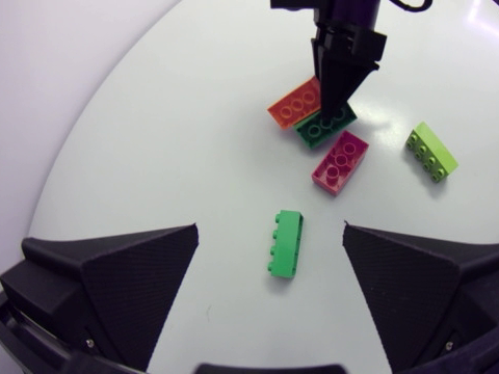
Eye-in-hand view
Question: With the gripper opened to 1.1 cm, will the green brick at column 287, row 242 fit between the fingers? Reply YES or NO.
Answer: NO

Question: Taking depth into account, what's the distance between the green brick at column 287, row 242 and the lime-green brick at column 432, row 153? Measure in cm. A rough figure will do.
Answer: 17 cm

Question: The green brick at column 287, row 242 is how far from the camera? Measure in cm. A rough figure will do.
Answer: 21 cm

